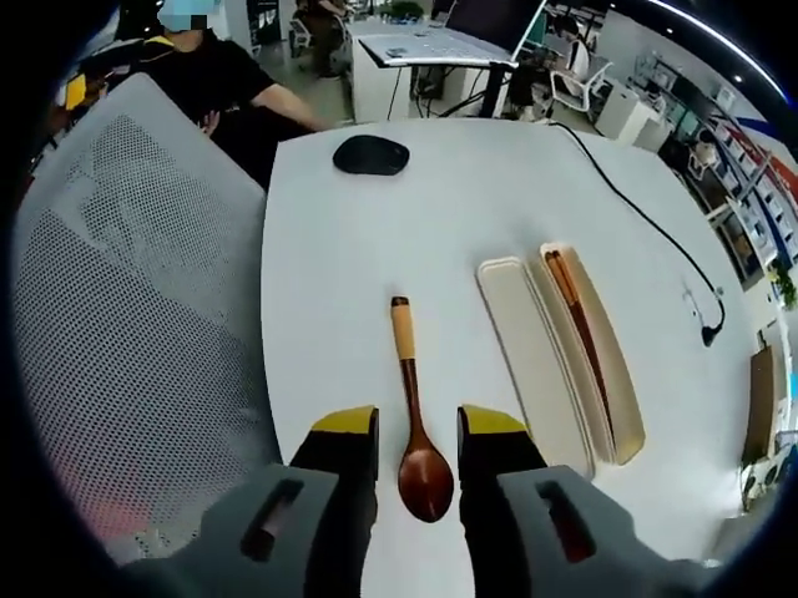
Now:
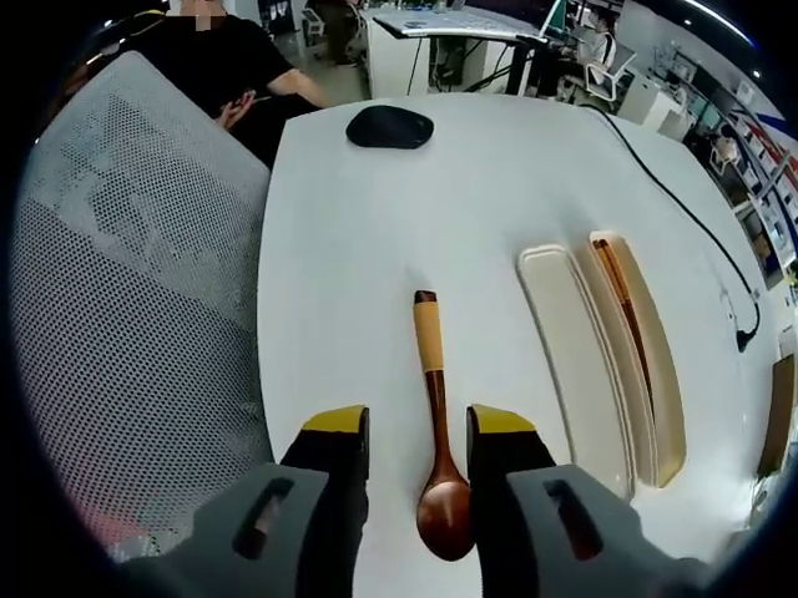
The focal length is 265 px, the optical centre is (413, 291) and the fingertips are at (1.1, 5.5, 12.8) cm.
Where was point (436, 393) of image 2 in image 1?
[410, 377]
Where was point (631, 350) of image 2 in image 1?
[579, 347]
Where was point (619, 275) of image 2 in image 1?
[569, 281]
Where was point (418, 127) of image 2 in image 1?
[395, 155]
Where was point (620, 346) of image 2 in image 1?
[569, 344]
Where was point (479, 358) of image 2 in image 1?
[444, 350]
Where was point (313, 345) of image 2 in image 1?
[308, 345]
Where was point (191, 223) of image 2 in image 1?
[196, 236]
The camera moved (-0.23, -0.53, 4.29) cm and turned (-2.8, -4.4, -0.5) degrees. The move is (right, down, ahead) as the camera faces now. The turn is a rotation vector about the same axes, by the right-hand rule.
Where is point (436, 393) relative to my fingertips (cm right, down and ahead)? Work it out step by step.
Same point in image 1: (410, 377)
Lens distortion: small
With the camera's turn undone = (410, 377) rotated by (2.8, 4.4, 0.5) degrees = (430, 363)
Disparity in y = 363 - 393 = -30 px
Pixels from centre = 363 - 291 = 72 px
Depth = (focal length * move down - pixels from centre * move ahead) / disparity = (265 * (-0.53) - 72 * 4.29) / (-30) = (-140.45 - 308.88) / (-30) = -449.33 / (-30) = 15.0 cm
Right of the camera ~ 1.4 cm
Down from the camera ~ 6.1 cm
From the fingertips = (right, down, depth) - fingertips = (1.4, 6.1, 15.0) - (1.1, 5.5, 12.8) = (0.3, 0.6, 2.2) cm
Would the fingertips close on that exact spot? no
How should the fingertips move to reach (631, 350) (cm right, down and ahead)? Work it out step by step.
Same point in image 1: (579, 347)
Lens distortion: too large to triangulate
Depth by eye ~ 15.3 cm
Right of the camera ~ 17.3 cm
Down from the camera ~ 4.7 cm
From the fingertips = (right, down, depth) - fingertips = (17.3, 4.7, 15.3) - (1.1, 5.5, 12.8) = (16.2, -0.8, 2.5) cm
Would the fingertips close on that exact spot? no
